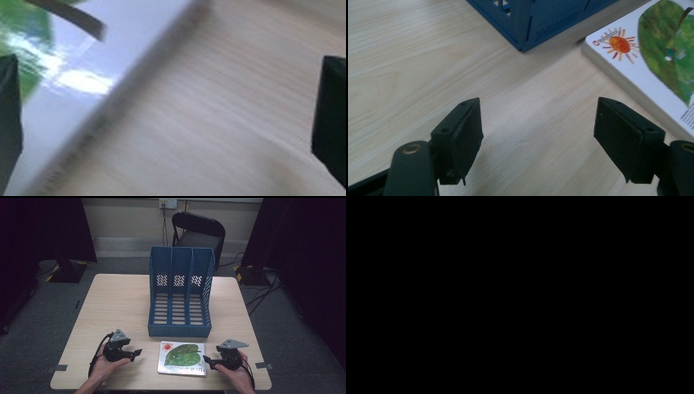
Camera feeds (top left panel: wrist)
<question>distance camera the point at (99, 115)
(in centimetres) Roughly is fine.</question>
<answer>13 cm.</answer>
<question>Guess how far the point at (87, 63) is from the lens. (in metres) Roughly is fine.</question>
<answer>0.13 m.</answer>
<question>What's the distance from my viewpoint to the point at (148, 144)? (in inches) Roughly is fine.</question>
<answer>5 in.</answer>
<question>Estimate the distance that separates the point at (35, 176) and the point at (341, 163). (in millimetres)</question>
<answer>74 mm.</answer>
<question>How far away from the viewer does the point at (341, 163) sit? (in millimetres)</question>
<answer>92 mm.</answer>
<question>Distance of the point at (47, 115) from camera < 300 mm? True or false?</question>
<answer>True.</answer>
